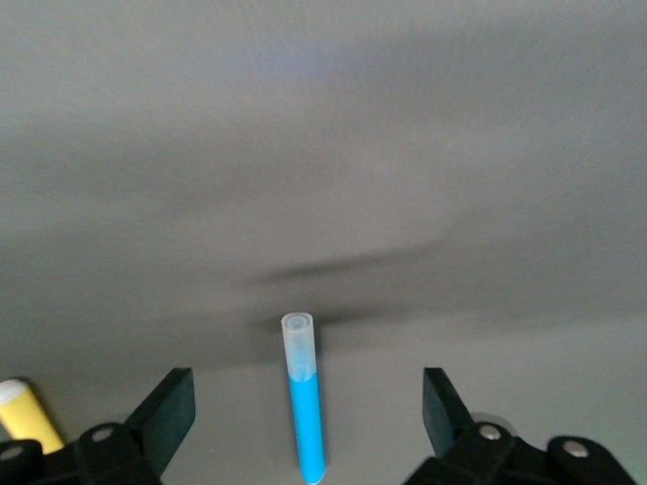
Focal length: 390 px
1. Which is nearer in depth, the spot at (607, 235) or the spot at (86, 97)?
The spot at (86, 97).
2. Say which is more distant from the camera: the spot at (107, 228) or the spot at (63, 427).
The spot at (63, 427).
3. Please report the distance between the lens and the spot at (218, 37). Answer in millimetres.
139mm.
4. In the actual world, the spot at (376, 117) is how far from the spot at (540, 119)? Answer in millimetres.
66mm.
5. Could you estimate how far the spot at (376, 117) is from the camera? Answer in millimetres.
154mm.
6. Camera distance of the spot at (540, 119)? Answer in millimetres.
156mm.
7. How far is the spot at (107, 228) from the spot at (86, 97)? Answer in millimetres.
56mm.
